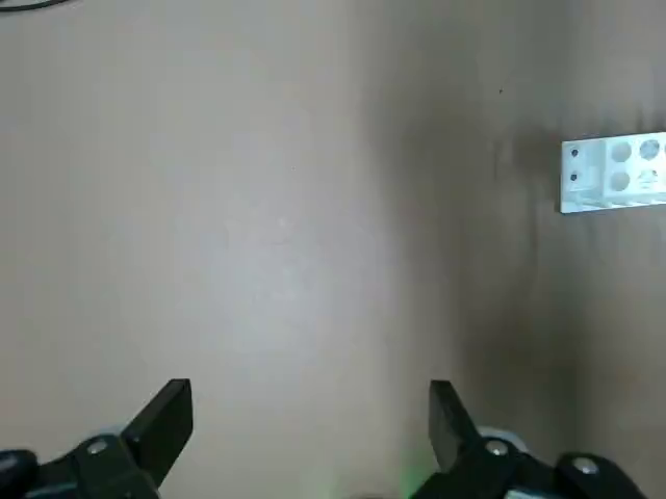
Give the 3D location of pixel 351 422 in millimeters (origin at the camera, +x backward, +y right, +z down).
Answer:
(-656, 26, 274)

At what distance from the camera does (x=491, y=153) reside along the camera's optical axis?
55.7 cm

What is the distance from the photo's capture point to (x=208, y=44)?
20.57 inches

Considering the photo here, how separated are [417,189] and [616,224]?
296 mm

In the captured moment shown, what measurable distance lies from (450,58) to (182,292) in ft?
1.64

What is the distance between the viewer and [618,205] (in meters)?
0.56

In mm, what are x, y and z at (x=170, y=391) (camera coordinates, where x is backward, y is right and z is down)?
(-127, -52, 43)

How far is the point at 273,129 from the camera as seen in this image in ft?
1.80

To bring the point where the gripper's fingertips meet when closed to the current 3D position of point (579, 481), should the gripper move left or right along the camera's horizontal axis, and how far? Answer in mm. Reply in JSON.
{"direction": "right", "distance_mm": 60}

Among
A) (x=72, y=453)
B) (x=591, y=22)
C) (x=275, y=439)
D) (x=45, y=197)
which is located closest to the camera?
(x=72, y=453)

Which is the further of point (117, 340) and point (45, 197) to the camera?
point (117, 340)

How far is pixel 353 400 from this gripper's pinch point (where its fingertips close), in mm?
525

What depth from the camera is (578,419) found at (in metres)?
0.66

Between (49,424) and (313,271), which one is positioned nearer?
(313,271)

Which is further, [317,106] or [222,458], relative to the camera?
[222,458]

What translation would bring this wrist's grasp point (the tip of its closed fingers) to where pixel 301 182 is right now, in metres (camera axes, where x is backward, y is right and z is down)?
(-0.409, -0.039, -0.152)

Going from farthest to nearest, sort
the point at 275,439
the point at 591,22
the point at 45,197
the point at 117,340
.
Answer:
the point at 275,439, the point at 117,340, the point at 45,197, the point at 591,22

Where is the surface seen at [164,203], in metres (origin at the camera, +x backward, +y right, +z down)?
(-0.571, -0.241, -0.074)

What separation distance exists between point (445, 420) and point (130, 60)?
59.3 cm

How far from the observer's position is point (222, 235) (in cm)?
58.3

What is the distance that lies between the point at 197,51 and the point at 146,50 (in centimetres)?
6.7

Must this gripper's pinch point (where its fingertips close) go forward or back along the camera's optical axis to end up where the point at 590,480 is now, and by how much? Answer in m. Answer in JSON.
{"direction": "back", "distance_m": 0.072}

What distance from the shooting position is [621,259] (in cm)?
59.3

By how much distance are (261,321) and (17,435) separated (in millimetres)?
458

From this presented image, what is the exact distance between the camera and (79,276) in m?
0.60

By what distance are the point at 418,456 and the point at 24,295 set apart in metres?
0.67

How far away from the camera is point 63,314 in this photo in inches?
24.06
